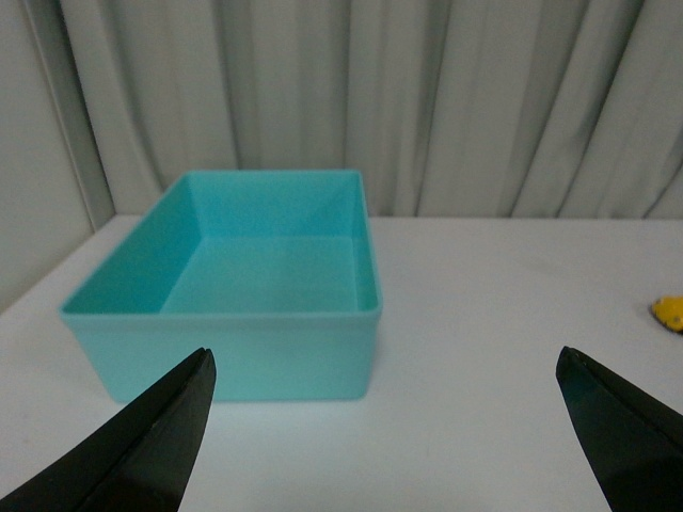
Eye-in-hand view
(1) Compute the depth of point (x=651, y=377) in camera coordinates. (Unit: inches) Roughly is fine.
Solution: The depth is 17 inches.
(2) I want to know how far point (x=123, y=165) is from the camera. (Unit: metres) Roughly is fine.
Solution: The camera is 0.61 metres from point (x=123, y=165).
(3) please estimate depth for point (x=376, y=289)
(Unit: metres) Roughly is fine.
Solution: Somewhere near 0.33 metres.
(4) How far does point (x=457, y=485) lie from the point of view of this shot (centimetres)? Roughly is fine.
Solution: 33 centimetres or so.
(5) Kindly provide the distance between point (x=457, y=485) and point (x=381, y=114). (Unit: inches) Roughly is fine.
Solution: It's about 18 inches.
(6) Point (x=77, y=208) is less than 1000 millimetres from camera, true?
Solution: yes
